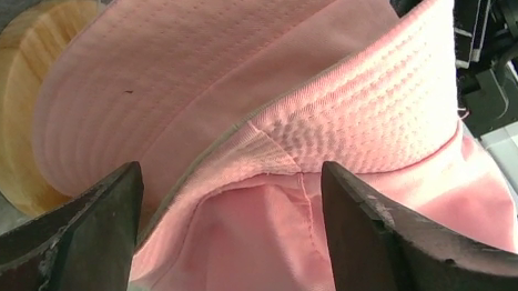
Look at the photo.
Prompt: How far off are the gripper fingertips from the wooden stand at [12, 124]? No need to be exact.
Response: about 15 cm

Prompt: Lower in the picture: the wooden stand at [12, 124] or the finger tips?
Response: the finger tips

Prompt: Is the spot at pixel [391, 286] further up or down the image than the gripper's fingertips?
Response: down

